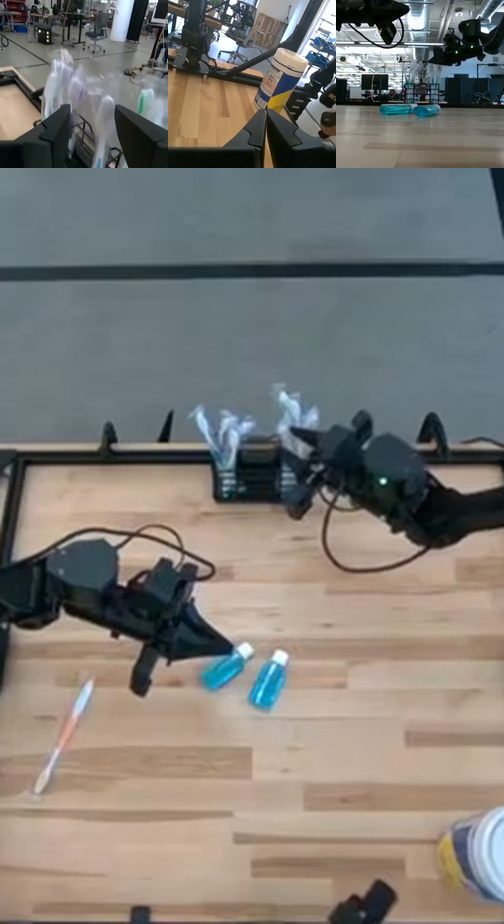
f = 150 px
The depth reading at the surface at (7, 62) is 3.04 meters.
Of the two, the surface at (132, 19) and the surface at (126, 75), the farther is the surface at (132, 19).
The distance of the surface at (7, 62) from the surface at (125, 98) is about 2.41 meters.
